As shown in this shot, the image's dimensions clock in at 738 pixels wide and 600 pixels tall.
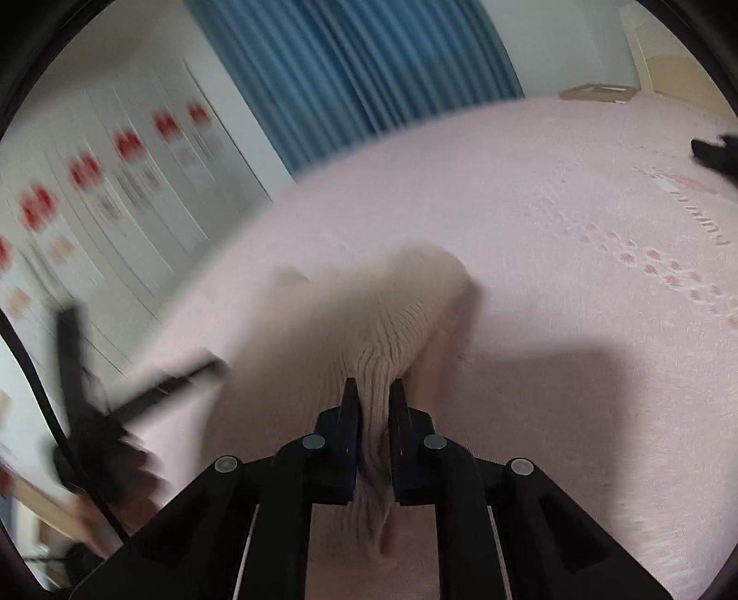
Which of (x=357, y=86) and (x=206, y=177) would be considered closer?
(x=357, y=86)

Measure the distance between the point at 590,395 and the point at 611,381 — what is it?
20 mm

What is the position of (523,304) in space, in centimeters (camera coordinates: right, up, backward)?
(12.3, 0.8, -21.1)

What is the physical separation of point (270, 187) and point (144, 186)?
123.0 centimetres

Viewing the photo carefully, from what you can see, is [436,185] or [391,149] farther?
[391,149]

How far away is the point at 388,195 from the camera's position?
52.8 centimetres

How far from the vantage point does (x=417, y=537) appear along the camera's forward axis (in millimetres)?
124

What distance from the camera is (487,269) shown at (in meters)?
0.259

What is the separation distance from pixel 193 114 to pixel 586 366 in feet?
8.906

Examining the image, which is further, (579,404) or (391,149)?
(391,149)

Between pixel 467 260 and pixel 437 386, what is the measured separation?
148 millimetres

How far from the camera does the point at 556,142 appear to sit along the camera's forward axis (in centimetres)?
42.6

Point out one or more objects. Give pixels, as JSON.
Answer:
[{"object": "beige ribbed knit garment", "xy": [369, 323]}]

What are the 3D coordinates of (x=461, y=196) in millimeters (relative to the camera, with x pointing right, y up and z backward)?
(133, 179, -395)

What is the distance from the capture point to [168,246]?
1.439 meters

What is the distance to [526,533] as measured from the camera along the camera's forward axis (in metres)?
0.043

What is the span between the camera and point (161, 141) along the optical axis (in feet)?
4.316

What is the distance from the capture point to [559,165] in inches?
13.83
